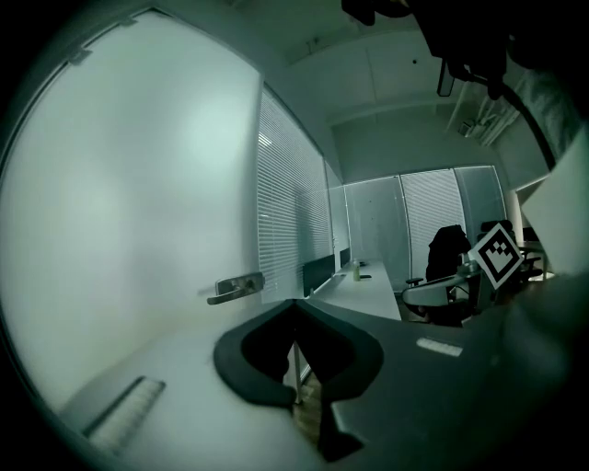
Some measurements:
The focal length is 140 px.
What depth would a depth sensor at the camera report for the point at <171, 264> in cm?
31.9 cm

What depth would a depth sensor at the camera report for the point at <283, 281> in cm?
77.7 cm

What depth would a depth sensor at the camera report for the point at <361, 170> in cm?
252.6 cm

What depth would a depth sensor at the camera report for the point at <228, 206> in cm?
51.4 cm

